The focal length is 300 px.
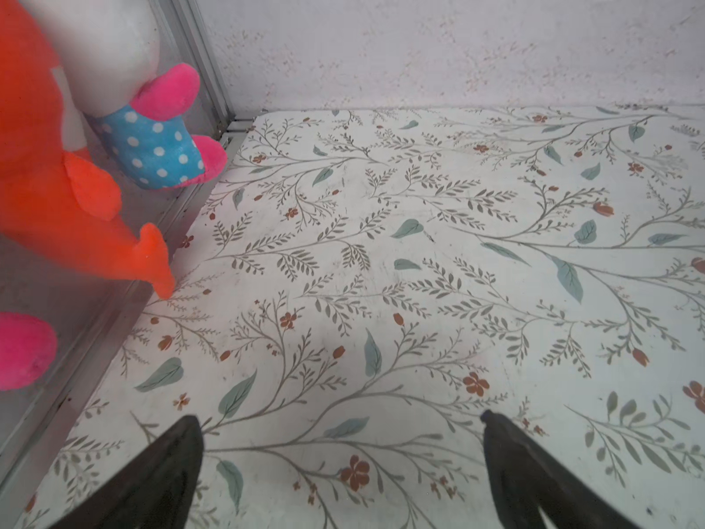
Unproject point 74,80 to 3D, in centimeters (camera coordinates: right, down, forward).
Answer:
(-18.0, -11.2, 18.9)

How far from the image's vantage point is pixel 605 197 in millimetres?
259

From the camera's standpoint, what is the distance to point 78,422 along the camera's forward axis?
0.201 m

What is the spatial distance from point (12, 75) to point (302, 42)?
1.070 feet

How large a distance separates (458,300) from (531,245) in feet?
0.263

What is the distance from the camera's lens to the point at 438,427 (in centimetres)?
17.5

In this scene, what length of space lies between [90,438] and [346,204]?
0.830 feet

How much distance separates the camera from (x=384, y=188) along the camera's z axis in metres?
0.299

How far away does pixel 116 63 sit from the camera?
0.197 meters

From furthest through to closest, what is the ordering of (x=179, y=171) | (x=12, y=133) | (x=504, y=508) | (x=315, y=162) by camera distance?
(x=315, y=162), (x=179, y=171), (x=12, y=133), (x=504, y=508)

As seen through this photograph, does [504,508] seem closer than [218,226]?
Yes

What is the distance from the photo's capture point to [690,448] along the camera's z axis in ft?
0.514

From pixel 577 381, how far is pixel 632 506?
5.6 cm

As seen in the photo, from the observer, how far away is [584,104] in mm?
350

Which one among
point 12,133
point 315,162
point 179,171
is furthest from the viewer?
point 315,162

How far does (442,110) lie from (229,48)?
0.996 ft

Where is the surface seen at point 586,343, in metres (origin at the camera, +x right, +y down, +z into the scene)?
(0.152, 0.048, 0.192)

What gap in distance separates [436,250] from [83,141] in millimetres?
264

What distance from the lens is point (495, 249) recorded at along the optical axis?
0.243 metres

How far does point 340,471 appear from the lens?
0.169 m

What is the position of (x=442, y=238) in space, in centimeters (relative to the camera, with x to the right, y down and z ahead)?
(7.7, -2.1, 25.5)

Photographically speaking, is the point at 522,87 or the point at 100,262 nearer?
the point at 100,262

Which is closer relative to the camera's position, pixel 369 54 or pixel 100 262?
pixel 100 262
